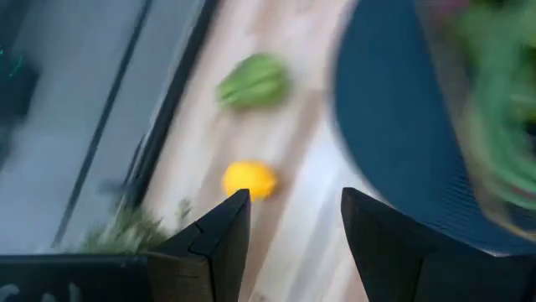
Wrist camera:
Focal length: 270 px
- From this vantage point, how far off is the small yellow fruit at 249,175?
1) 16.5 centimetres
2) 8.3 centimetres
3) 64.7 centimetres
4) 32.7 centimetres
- 4)
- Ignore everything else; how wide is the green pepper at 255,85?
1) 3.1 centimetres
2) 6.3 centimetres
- 2)
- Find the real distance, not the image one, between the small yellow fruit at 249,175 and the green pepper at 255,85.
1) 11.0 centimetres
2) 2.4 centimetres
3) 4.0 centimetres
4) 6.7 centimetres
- 1)
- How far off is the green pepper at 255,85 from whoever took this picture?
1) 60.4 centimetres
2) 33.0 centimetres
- 2)
